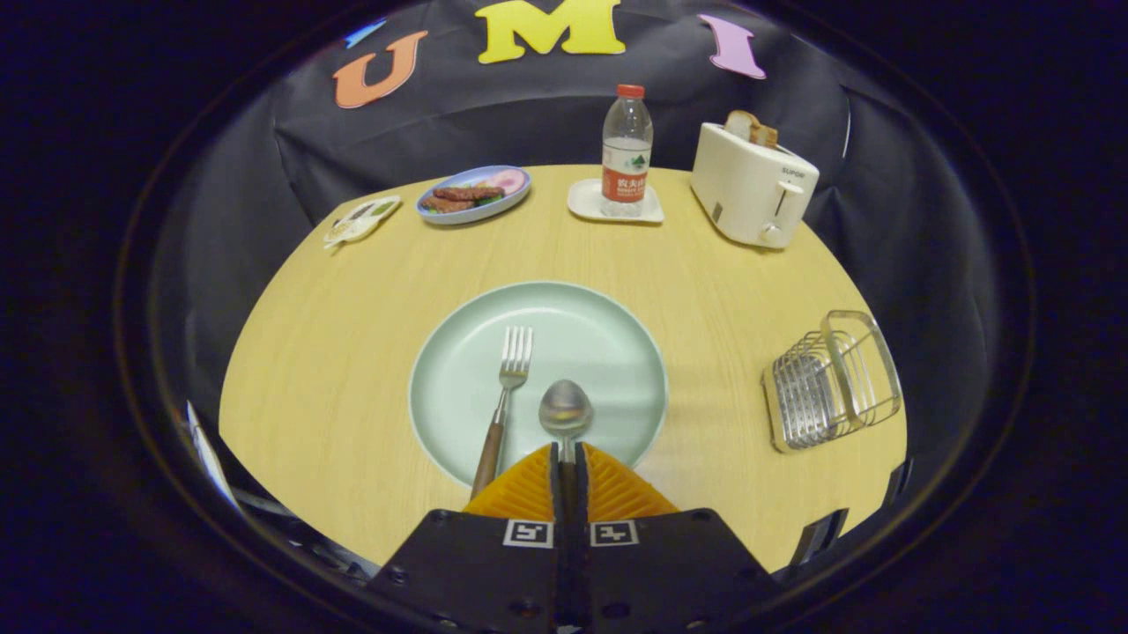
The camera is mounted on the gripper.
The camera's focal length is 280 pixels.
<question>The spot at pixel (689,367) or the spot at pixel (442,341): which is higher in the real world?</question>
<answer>spot at pixel (442,341)</answer>
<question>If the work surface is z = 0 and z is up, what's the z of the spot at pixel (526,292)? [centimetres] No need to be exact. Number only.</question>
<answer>2</answer>
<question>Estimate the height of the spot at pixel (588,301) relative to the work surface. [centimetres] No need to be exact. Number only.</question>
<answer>2</answer>
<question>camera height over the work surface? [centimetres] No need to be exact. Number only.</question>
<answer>23</answer>
